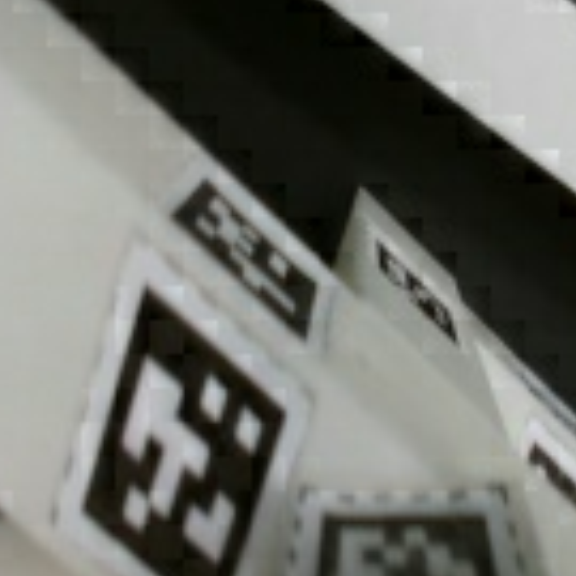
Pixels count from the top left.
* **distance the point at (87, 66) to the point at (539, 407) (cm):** 11.0
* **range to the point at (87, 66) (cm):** 10.5
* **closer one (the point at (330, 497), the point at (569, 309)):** point at (330, 497)
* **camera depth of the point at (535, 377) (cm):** 17.8
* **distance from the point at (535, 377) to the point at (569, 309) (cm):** 1.4
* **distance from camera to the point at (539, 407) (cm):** 15.7
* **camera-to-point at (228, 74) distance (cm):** 17.9
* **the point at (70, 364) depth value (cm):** 8.8
